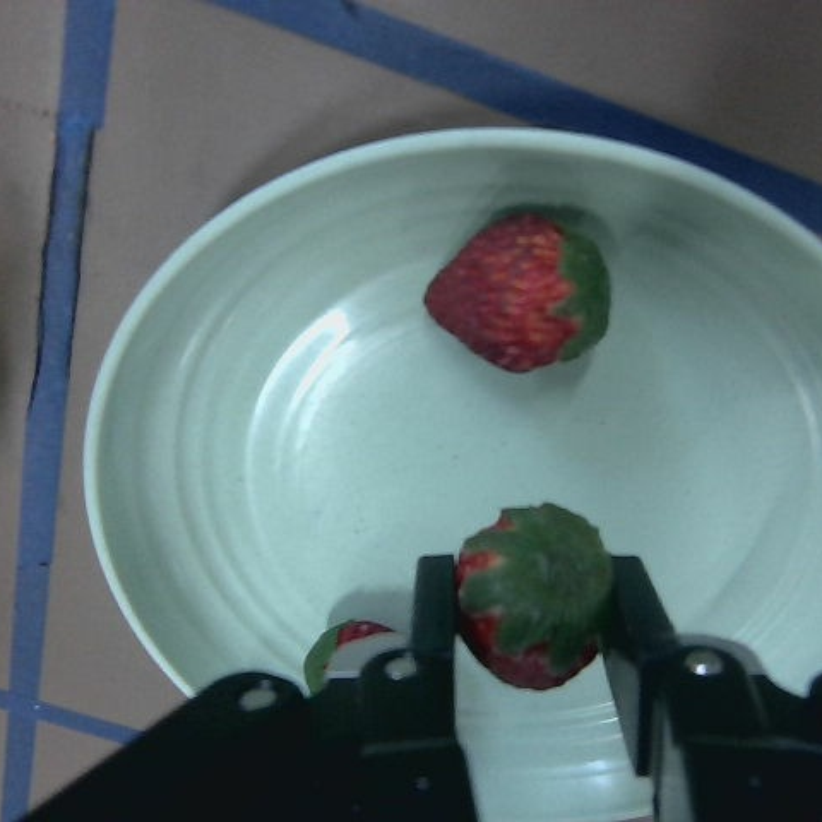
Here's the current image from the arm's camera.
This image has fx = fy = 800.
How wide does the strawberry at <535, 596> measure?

0.025 m.

